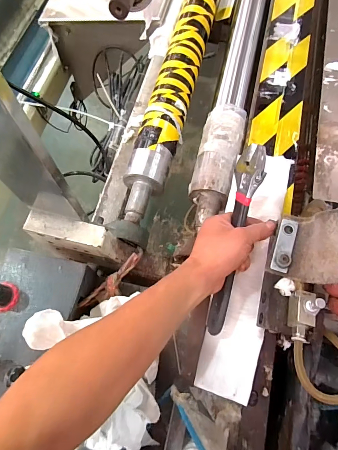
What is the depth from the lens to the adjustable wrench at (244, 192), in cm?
38.7
